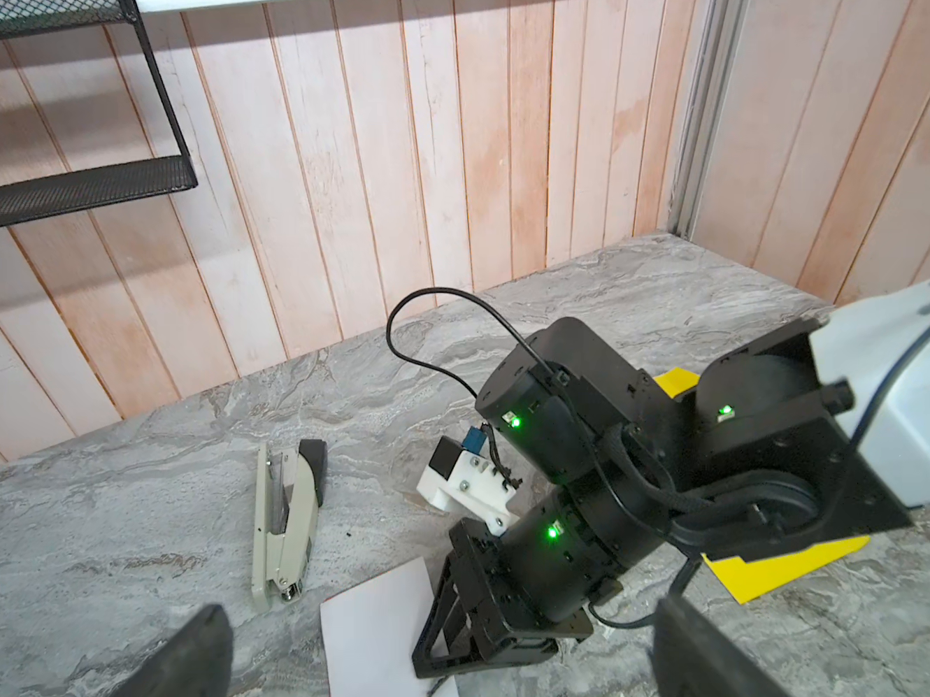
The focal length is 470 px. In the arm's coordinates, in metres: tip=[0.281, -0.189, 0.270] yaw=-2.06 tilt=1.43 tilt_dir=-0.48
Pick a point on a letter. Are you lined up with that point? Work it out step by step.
Letter: pixel (379, 655)
Where the gripper would land if lowered vertically: below the picture
Gap right in the picture ≈ -0.065 m
Gap up in the picture ≈ 0.112 m
Picture right, in the arm's axes = (cos(yaw), sin(yaw)) = (cos(-2.06), sin(-2.06)) = (-0.470, -0.883)
Picture up, in the arm's axes = (-sin(yaw), cos(yaw)) = (0.883, -0.470)
Move = gap right × picture right + gap up × picture up = -0.065 × (-0.470, -0.883) + 0.112 × (0.883, -0.470) = (0.129, 0.005) m
New position = tip + move = (0.281, -0.189) + (0.129, 0.005) = (0.410, -0.184) m
Distance to move = √(0.129² + 0.005²) = 0.129 m
Lined up (within 0.02 m)? 0.129 ≥ 0.02, so no
